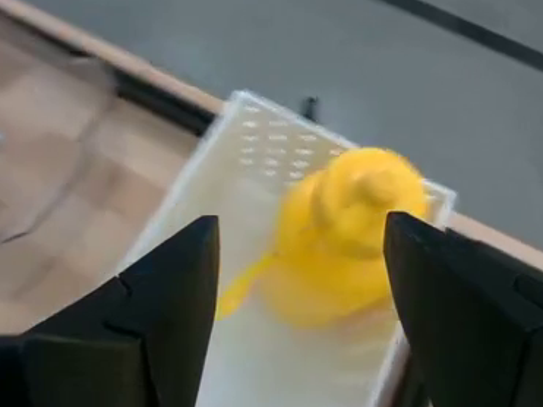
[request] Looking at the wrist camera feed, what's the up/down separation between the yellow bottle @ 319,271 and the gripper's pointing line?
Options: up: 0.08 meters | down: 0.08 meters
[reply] down: 0.08 meters
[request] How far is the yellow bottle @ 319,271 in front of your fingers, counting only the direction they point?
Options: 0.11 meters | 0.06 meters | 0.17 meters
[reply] 0.11 meters
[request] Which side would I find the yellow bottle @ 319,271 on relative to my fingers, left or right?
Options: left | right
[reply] right
